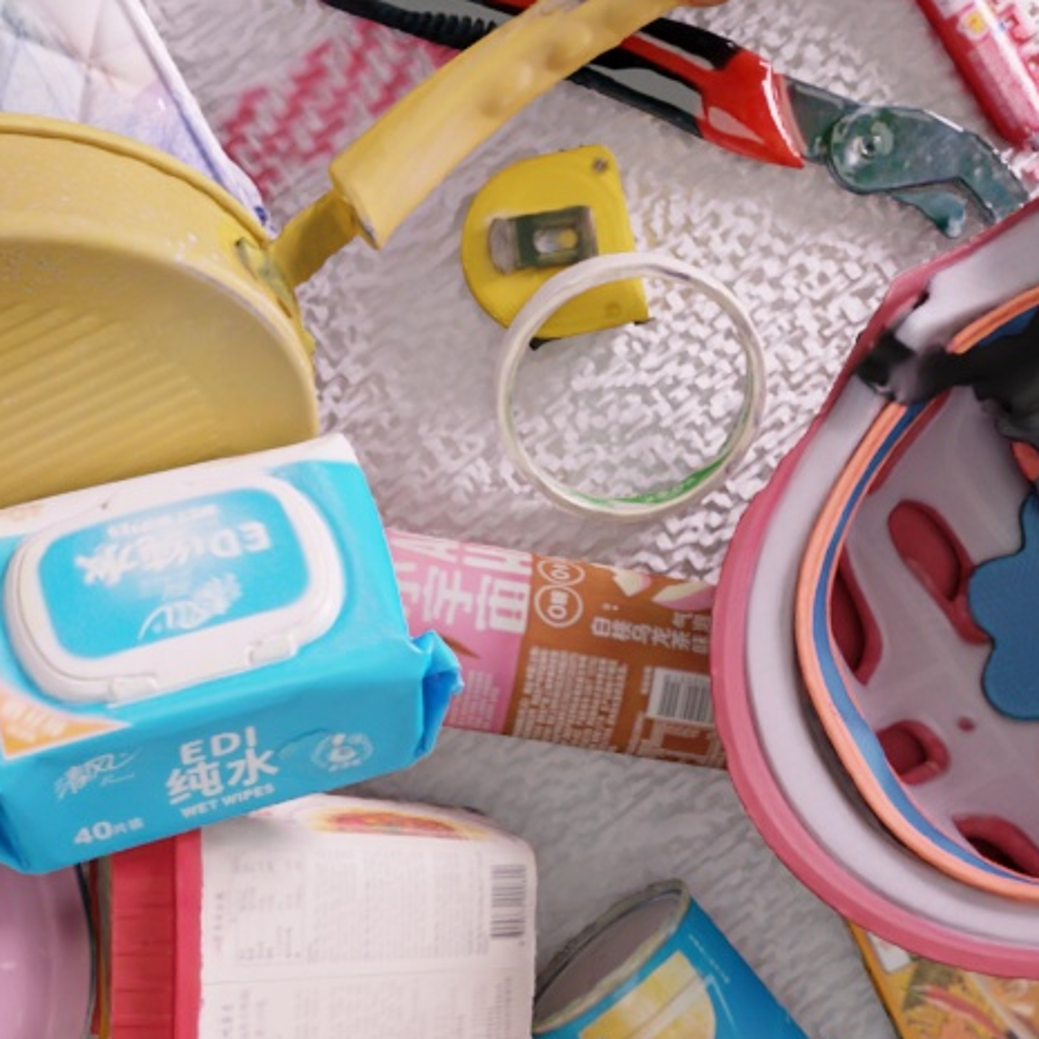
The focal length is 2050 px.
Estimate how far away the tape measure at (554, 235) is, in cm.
64.1
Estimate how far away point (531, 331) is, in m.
0.632
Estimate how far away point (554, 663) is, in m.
0.608
